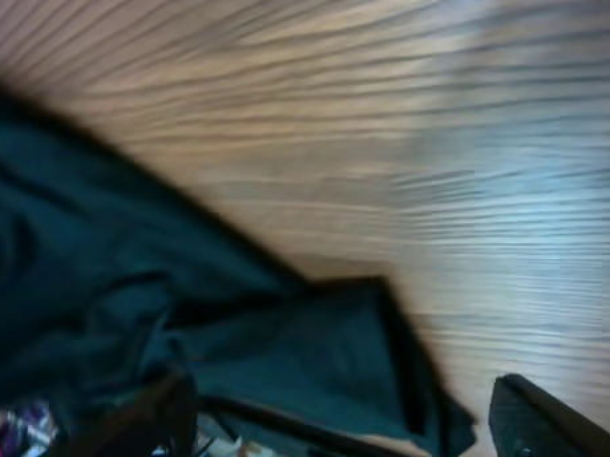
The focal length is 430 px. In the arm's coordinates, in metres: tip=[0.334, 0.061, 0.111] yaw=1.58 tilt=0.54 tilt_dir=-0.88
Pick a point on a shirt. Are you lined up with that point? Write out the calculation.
Shirt: at (121, 306)
Spot straight below the gripper: (471, 139)
Gap right in the image ≈ -0.249 m
Gap up in the image ≈ -0.204 m
Image right, in the arm's axes = (cos(yaw), sin(yaw)) = (cos(1.58), sin(1.58)) = (-0.009, 1.000)
Image up, in the arm's axes = (-sin(yaw), cos(yaw)) = (-1.000, -0.009)
Move = gap right × image right + gap up × image up = -0.249 × (-0.009, 1.000) + (-0.204) × (-1.000, -0.009) = (0.206, -0.247) m
Target = tip + move = (0.334, 0.061) + (0.206, -0.247) = (0.540, -0.186) m
Distance to move = √(0.206² + (-0.247)²) = 0.322 m
Lined up (within 0.02 m)? 0.322 ≥ 0.02, so no
